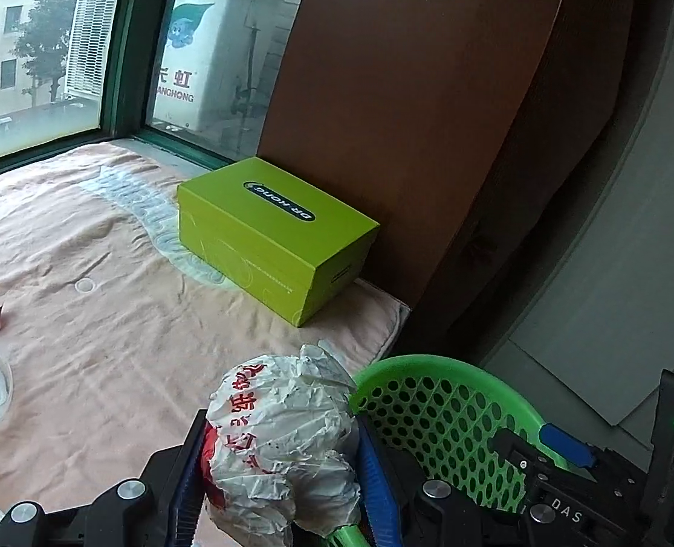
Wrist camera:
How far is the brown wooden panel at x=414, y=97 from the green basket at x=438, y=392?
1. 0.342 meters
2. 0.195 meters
1. 0.342 meters
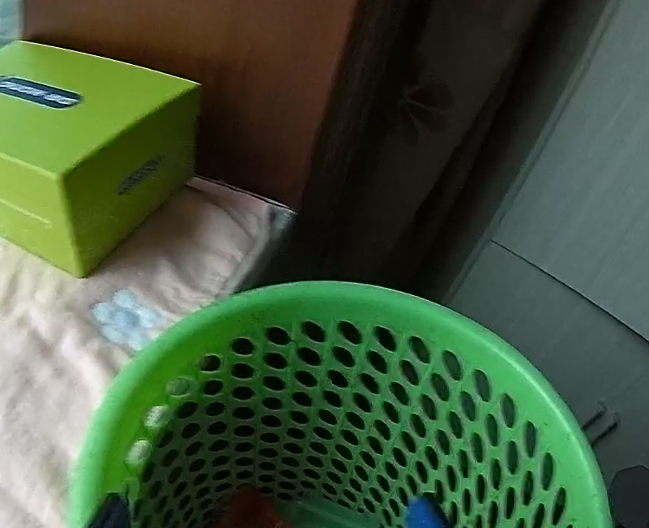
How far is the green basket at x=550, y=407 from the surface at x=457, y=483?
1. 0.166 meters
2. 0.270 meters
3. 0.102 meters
3. 0.102 meters
